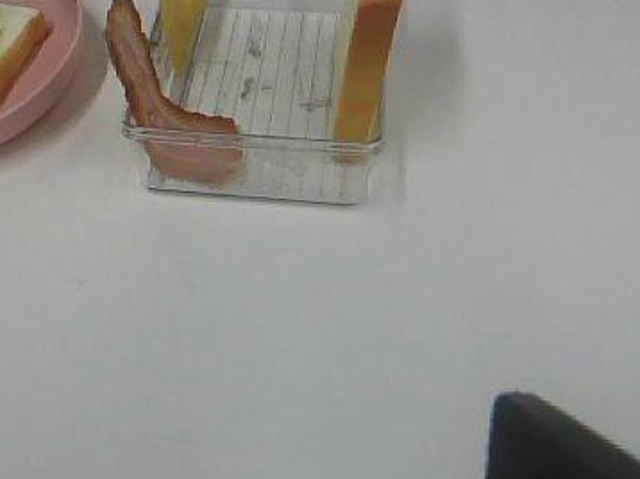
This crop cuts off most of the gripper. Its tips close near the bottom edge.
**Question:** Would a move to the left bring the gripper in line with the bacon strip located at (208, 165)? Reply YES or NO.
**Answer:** NO

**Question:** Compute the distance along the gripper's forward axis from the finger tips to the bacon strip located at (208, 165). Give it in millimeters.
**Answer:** 347 millimeters

